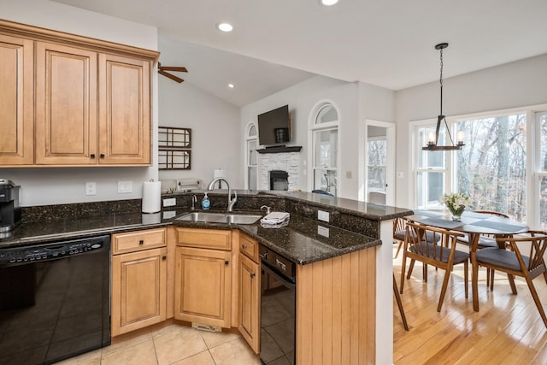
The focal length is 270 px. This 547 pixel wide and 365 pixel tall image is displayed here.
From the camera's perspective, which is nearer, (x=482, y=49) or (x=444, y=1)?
(x=444, y=1)

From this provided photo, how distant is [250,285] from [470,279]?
299 centimetres

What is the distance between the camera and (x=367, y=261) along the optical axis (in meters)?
1.76

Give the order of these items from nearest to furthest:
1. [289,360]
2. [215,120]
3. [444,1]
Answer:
1. [289,360]
2. [444,1]
3. [215,120]

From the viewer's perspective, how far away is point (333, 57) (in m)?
3.57

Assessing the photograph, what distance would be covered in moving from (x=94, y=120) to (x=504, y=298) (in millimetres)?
4280

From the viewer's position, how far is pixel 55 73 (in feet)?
6.84

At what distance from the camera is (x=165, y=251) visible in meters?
2.22

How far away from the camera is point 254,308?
75.9 inches

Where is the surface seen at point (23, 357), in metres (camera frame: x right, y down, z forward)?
(-1.62, 1.14, 1.78)

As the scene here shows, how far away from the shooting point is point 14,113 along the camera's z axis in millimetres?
1966

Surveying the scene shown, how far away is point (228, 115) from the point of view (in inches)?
305

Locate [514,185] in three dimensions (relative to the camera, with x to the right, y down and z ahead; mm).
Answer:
(3400, 48, 3875)

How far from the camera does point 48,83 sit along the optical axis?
2068mm

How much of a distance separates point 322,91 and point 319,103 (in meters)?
0.22

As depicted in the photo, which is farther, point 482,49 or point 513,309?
point 482,49

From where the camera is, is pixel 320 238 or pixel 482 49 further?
pixel 482 49

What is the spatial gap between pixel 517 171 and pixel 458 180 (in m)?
0.77

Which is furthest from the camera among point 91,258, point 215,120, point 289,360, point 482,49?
point 215,120

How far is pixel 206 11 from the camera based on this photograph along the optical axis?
245cm

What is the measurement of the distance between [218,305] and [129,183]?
57.7 inches

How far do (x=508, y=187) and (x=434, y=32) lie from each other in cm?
259

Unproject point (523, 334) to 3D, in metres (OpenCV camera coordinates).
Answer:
(2.06, 1.25, 2.26)
